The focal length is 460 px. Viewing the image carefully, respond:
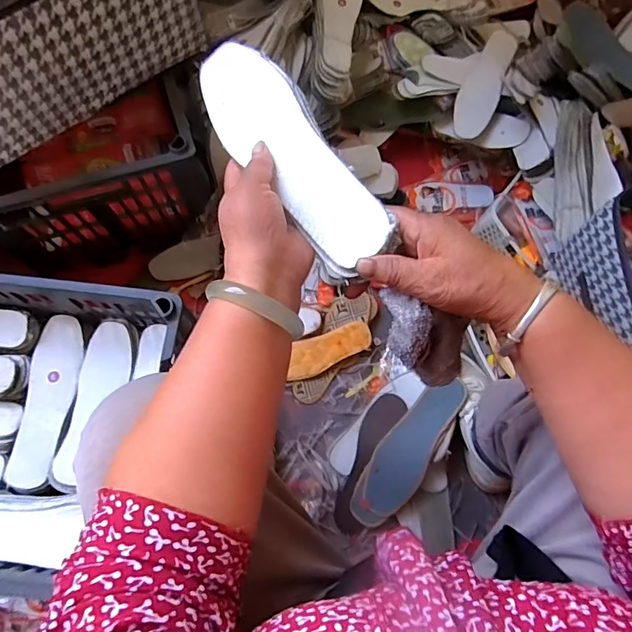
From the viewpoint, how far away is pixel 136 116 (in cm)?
88.9

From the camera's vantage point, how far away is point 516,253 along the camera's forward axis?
2.672 ft

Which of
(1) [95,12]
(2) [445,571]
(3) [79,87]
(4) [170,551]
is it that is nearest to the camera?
(4) [170,551]

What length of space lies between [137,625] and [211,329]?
163mm

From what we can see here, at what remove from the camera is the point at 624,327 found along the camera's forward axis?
57.9cm

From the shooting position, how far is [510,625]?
25.0 cm

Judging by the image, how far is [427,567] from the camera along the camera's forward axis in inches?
11.33

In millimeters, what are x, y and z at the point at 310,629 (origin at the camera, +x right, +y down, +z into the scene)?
(-3, 173, 257)

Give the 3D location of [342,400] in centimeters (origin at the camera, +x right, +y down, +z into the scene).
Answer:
(4.6, 14.9, 81.5)

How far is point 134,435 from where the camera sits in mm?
292

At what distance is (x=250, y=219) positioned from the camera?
322 millimetres

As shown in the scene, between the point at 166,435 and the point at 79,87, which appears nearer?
the point at 166,435

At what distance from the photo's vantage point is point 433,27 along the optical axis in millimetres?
867

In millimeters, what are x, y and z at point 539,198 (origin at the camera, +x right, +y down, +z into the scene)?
(388, -205, 801)

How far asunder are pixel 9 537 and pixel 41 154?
639 mm

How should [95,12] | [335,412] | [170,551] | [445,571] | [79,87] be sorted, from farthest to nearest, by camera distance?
[335,412] > [79,87] > [95,12] > [445,571] > [170,551]

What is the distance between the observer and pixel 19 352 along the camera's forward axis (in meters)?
0.659

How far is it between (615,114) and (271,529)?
94.4 centimetres

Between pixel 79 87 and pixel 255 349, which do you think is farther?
pixel 79 87

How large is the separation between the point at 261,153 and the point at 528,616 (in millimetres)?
349

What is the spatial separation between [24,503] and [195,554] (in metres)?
0.427

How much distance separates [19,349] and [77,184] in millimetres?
250

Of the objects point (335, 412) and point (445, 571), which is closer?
point (445, 571)
